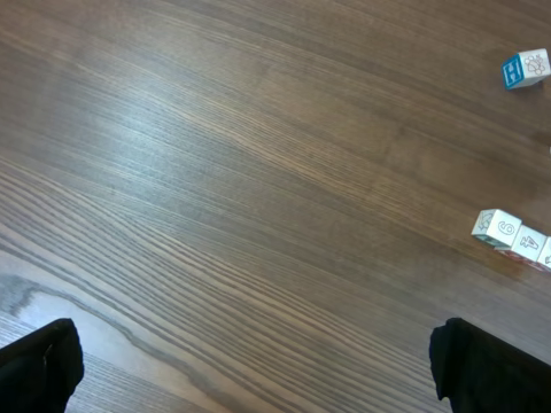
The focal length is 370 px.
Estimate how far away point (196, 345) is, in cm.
39.9
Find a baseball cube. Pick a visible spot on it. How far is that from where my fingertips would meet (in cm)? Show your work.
Where the fingertips would meet: pixel (258, 339), depth ≈ 9.5 cm
Baseball cube: pixel (526, 69), depth ≈ 39.9 cm
Ahead = object depth − fingertip depth = 39.9 − 9.5 = 30.4 cm
Right of the fingertips ≈ 28.7 cm
Down from the fingertips ≈ -18.4 cm
Distance = √(ahead² + right² + down²) = √(30.4² + 28.7² + (-18.4)²) = 45.7 cm
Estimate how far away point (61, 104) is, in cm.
42.1
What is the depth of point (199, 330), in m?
0.401
